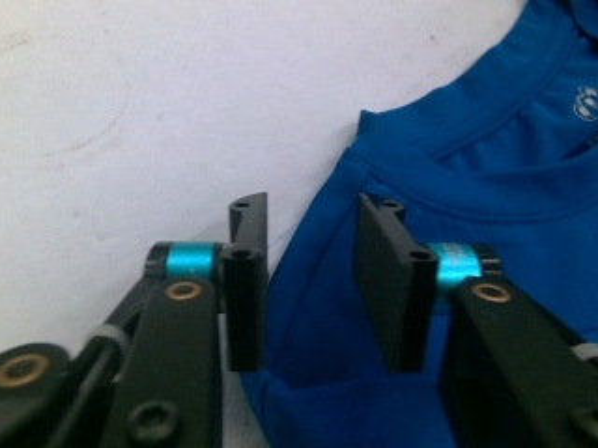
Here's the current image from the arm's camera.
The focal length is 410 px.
Q: I want to know how far the shirt at (516, 187) is from the camera. Report lengths in centimeters.
A: I'd estimate 12.8 centimeters.
Q: I want to know how far the point at (25, 98) is from the camera. Report lengths in centimeters.
A: I'd estimate 12.6 centimeters.
Q: I want to know how far the point at (595, 417) is from the camera. Report lengths in centimeters.
A: I'd estimate 4.8 centimeters.
Q: I want to know how far the point at (193, 139) is from the camera. Report lengths in centimeters.
A: I'd estimate 12.8 centimeters.
Q: I want to know how far the point at (479, 312) is from the camera. Report lengths in centimeters.
A: I'd estimate 6.7 centimeters.
